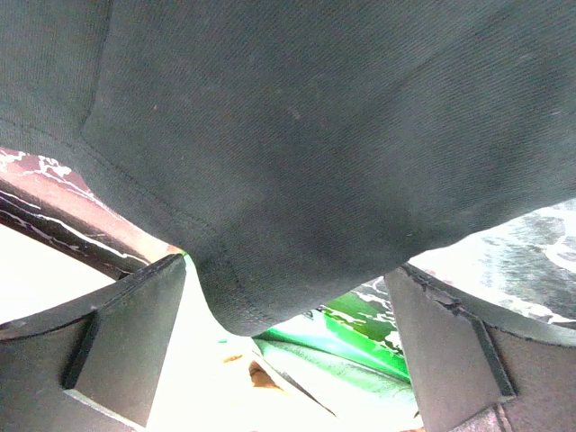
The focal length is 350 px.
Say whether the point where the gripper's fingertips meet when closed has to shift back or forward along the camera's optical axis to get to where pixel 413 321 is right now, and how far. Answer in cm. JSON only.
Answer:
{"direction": "back", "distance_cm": 3.1}

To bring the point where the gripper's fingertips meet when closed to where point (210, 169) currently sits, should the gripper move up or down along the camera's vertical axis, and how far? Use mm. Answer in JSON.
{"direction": "up", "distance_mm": 39}

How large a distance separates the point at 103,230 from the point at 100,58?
0.485 ft

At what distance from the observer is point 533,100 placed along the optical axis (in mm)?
84

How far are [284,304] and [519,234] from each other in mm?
94

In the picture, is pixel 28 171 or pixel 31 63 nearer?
pixel 31 63

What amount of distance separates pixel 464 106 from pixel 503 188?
1.06 inches

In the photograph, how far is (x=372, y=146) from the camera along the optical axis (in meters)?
0.108

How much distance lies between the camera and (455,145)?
9.8 cm

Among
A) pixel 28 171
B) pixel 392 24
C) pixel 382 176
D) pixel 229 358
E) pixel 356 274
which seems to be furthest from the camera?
pixel 229 358

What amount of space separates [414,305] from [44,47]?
0.152 meters

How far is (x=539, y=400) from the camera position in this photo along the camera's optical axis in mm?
61

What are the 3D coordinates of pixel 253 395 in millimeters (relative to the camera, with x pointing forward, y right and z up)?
(272, -28, -138)

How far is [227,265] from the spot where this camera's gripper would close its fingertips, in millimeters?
26

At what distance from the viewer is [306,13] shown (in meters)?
0.084

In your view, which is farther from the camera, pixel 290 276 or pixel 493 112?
pixel 290 276

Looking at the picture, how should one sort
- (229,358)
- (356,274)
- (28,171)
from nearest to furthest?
(356,274) → (28,171) → (229,358)

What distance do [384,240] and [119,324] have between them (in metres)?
0.090

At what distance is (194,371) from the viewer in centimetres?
42.7

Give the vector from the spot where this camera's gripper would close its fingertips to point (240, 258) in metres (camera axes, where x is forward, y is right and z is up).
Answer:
(0.003, -0.019, 0.002)

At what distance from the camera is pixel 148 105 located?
0.122 meters

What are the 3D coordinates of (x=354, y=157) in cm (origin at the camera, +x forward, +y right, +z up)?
(11.3, 2.1, 2.0)

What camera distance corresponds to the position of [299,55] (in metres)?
0.093

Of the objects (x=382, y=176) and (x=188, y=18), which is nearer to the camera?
(x=188, y=18)

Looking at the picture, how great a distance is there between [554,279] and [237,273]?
0.128 metres

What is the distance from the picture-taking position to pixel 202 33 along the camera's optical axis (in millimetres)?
96

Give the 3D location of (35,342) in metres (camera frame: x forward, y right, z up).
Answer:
(0.062, -0.045, -0.022)
